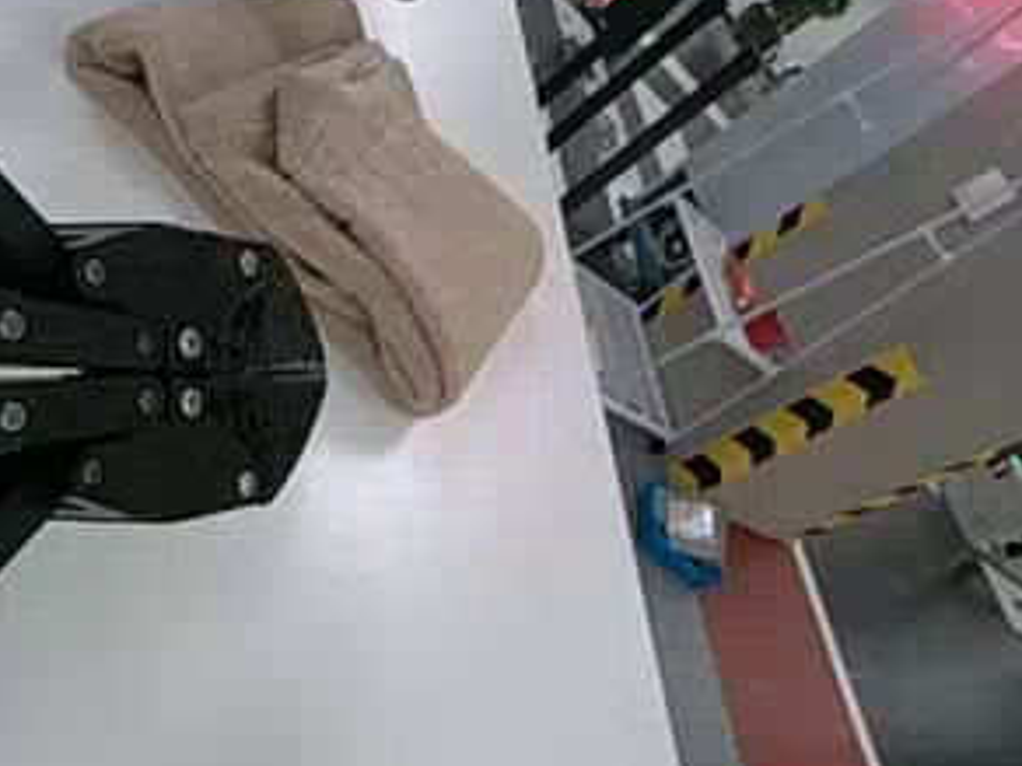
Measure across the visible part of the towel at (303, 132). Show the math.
Physical size ≈ 20.2 cm
Edge pixels: (179, 5), (501, 335)
Apparent size = √((501 - 179)² + (335 - 5)²) = 461 px
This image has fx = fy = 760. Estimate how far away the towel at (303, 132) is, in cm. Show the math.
Distance = focal length · physical size / apparent size = 760 · 20.2 / 461 = 33.3 cm
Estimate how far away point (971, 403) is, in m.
2.198
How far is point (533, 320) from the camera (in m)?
0.498
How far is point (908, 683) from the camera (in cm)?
324.8
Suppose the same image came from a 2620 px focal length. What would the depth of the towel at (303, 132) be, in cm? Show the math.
Distance = focal length · physical size / apparent size = 2620 · 20.2 / 461 = 114.8 cm
